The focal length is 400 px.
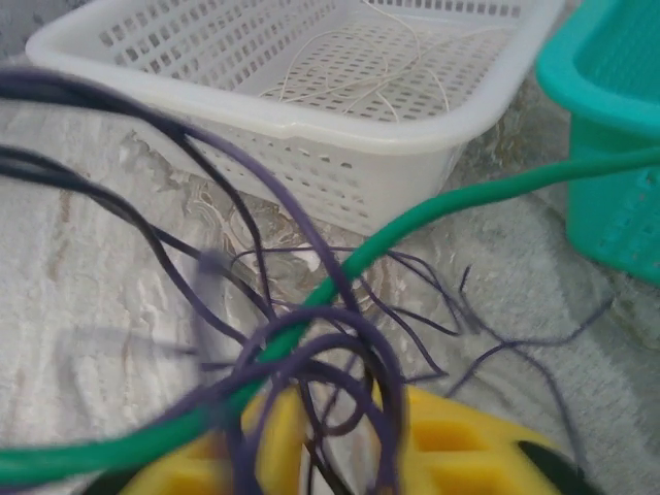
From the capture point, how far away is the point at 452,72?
333 mm

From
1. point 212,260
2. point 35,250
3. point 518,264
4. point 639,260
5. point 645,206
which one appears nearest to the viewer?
point 645,206

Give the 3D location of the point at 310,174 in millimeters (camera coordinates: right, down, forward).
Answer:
(-10, -35, 192)

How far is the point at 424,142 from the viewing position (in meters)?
0.125

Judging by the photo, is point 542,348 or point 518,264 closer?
point 542,348

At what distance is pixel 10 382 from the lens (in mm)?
209

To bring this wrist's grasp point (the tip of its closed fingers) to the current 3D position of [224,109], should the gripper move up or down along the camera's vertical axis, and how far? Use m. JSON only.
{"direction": "up", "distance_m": 0.088}

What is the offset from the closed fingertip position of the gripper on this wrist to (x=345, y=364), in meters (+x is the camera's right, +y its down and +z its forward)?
(0.006, 0.020, 0.097)

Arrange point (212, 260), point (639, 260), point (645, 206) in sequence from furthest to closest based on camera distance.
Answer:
point (212, 260) > point (639, 260) > point (645, 206)

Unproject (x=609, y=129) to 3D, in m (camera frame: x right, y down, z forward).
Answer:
(0.093, -0.039, 0.132)

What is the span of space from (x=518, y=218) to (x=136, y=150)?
0.967ft

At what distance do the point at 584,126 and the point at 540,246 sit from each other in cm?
9.4

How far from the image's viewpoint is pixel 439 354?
7.48 inches

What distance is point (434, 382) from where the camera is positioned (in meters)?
0.182

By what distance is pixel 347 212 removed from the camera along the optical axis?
21.3cm

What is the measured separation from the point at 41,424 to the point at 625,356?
27.4 cm

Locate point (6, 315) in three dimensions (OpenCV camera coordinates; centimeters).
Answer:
(-19.4, 4.0, 23.8)

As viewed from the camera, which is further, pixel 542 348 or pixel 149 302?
pixel 149 302

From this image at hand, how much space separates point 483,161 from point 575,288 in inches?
4.17

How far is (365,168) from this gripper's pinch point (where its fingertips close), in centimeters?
9.8

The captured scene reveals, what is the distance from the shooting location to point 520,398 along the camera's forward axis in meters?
0.173

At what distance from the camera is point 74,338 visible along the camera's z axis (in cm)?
22.1

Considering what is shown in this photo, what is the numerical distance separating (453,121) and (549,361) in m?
0.122

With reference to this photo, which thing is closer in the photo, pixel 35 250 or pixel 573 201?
pixel 573 201

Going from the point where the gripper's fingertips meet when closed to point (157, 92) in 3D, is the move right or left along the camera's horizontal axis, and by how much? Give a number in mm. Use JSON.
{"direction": "left", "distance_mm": 75}

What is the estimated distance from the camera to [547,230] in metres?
0.227

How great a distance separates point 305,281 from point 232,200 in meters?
0.082
